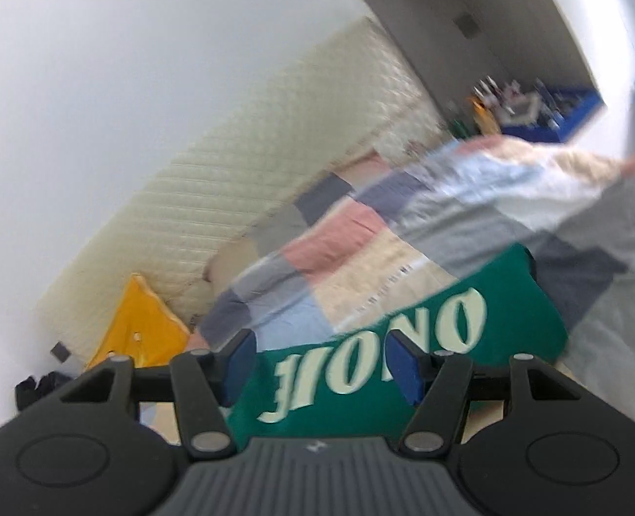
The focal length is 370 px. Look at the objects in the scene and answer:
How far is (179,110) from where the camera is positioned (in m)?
1.131

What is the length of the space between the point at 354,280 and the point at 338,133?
1.853 feet

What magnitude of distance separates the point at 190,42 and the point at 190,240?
0.706 meters

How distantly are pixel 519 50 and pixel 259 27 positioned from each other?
94.9 cm

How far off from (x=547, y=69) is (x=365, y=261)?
980mm

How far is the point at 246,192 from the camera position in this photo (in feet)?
3.855

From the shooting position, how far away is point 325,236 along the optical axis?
0.892 m

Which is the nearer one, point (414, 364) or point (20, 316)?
point (414, 364)

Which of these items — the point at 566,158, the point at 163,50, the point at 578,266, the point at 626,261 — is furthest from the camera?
the point at 163,50

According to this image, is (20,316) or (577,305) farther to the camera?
(20,316)

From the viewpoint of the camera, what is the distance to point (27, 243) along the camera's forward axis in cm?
119.0

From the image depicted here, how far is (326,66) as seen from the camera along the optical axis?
1083mm

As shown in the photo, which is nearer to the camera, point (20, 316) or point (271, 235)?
point (271, 235)

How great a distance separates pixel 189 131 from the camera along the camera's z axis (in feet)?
3.790

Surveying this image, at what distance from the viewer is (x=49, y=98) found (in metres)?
1.029

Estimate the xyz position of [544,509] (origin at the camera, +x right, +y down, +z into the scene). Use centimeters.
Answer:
(3.3, 3.7, 3.6)

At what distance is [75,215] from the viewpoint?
1.187 metres

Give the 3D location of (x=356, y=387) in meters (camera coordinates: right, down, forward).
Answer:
(0.046, 0.152, 0.407)

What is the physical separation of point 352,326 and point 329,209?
43.3cm

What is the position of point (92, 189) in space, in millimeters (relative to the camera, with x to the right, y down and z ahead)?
(-848, -253, 1168)

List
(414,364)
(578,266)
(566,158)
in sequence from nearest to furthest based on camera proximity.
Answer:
(414,364) < (578,266) < (566,158)

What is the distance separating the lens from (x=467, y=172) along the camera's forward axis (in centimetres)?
78.7

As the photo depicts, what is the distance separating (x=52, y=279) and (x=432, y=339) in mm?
1526
